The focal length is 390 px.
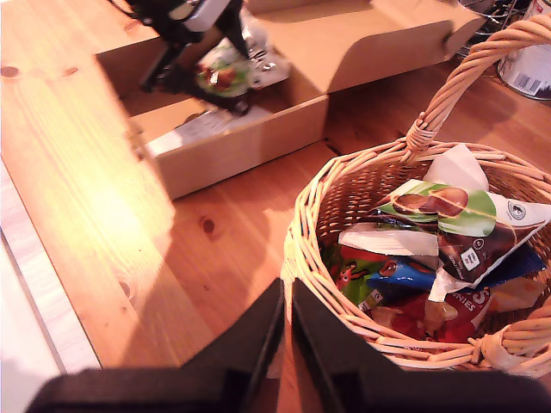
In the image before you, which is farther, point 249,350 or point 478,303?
point 478,303

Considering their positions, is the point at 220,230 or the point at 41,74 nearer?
the point at 220,230

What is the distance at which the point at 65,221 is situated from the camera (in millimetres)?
407

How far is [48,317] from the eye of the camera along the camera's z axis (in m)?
0.348

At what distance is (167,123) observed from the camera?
1.620 ft

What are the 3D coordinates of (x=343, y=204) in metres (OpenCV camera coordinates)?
(0.054, -0.004, 0.337)

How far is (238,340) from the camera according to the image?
0.089 metres

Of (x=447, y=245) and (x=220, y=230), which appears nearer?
(x=447, y=245)

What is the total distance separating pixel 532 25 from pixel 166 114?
41.4cm

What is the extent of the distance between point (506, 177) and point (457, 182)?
73 millimetres

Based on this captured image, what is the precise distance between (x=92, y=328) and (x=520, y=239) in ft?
1.109

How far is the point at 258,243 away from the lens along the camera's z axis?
0.398 metres

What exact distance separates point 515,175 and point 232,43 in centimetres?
31.3

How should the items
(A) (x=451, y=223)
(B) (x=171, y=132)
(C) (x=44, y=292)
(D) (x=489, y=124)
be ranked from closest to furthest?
(A) (x=451, y=223)
(C) (x=44, y=292)
(B) (x=171, y=132)
(D) (x=489, y=124)

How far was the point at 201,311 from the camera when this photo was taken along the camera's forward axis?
13.97 inches

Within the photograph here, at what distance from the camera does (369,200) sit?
1.151 feet

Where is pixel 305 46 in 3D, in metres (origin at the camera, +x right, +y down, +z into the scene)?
(0.031, -0.212, 0.508)

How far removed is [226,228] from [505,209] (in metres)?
0.259

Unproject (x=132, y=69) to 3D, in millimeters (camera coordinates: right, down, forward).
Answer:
(-184, -172, 482)

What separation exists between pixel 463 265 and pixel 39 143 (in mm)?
479

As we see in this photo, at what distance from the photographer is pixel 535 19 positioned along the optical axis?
7.62 inches

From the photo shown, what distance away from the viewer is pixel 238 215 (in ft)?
1.371

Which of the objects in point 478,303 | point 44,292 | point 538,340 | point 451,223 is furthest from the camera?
point 44,292
